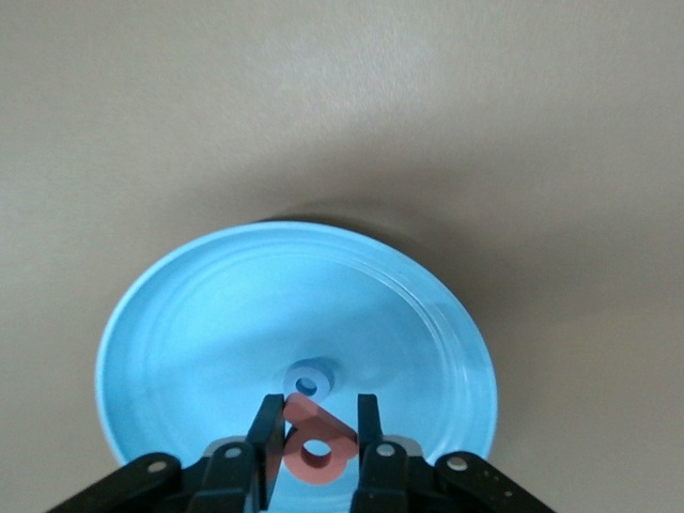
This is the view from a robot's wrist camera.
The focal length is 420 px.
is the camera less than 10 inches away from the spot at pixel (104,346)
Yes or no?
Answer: Yes
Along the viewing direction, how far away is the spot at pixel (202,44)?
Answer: 7.1 inches
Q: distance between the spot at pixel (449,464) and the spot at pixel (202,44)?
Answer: 7.4 inches
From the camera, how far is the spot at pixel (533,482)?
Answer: 9.5 inches
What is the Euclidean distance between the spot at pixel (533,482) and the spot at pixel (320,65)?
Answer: 10.0 inches
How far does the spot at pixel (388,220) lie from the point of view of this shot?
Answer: 7.8 inches
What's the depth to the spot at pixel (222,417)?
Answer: 8.9 inches
